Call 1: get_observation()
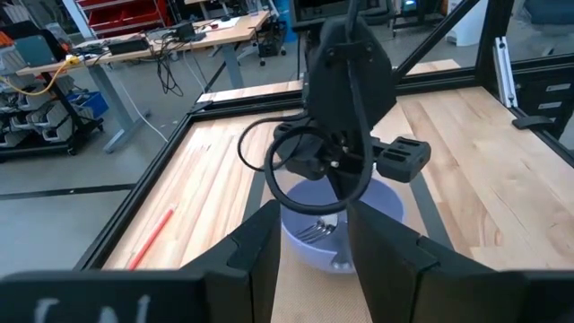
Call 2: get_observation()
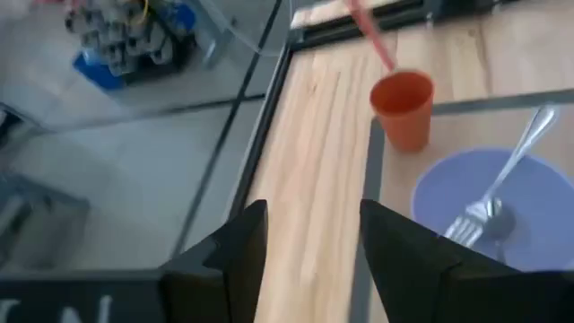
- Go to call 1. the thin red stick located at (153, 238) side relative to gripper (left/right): left
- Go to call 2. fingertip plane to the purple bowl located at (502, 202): 20.5cm
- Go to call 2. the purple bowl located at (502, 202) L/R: right
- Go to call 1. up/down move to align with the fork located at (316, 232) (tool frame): 16.1cm down
